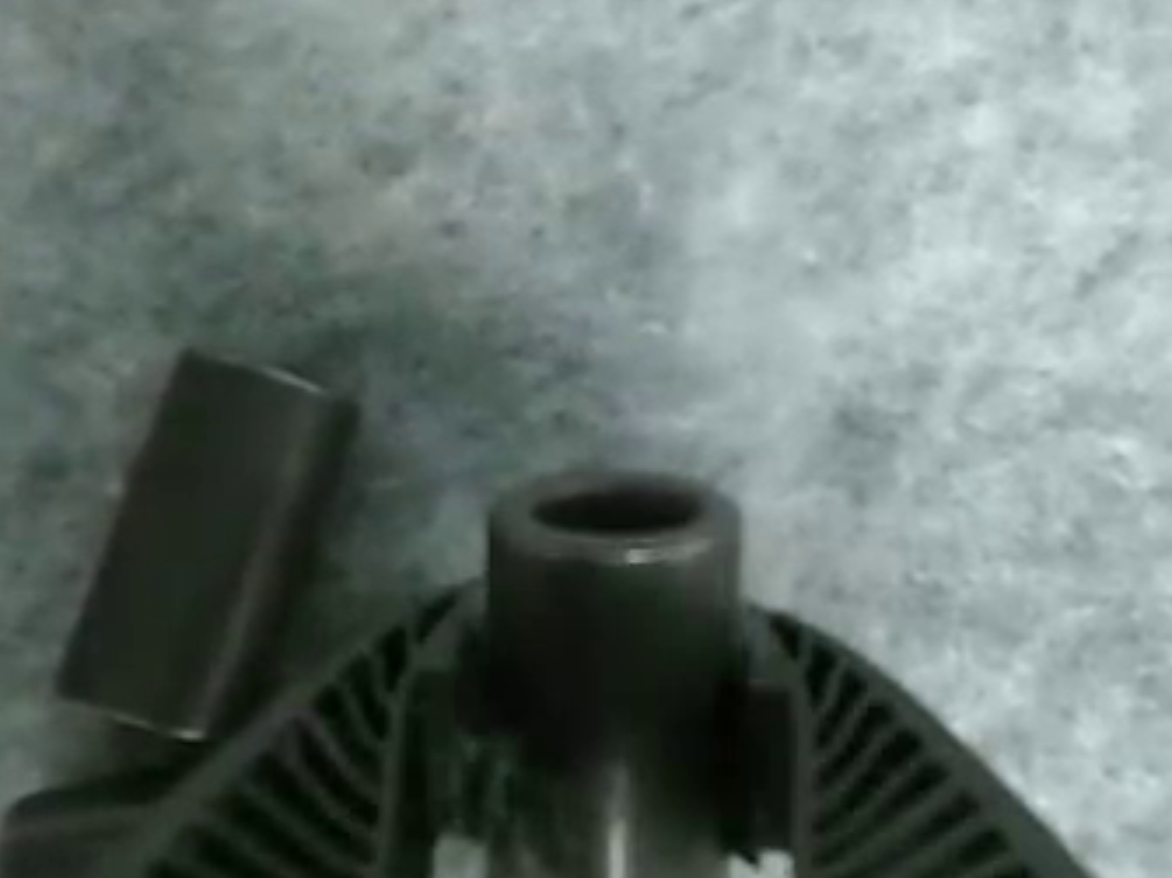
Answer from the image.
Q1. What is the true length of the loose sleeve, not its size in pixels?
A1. 3.3 centimetres

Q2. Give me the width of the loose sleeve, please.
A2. 1.7 centimetres

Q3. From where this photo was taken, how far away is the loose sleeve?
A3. 13.9 centimetres

